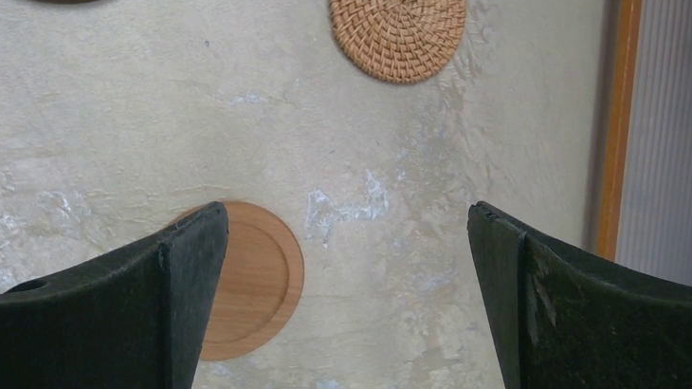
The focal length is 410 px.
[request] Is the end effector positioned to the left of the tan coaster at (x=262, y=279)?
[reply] No
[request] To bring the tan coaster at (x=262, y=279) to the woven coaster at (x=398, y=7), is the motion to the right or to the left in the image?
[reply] right
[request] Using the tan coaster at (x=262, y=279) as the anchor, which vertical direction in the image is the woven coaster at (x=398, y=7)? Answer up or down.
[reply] up
